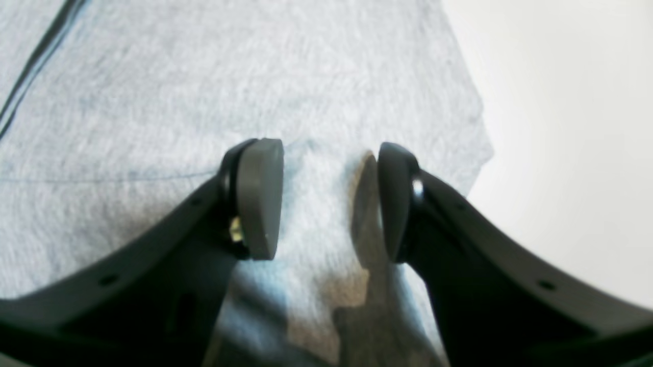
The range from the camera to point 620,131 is 16.2 cm.
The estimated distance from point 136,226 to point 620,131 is 25.3 cm.
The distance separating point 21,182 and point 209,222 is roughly 7.5 cm.
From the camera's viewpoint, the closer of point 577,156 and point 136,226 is point 136,226.
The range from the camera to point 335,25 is 13.2 cm.
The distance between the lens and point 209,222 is 7.9 cm.
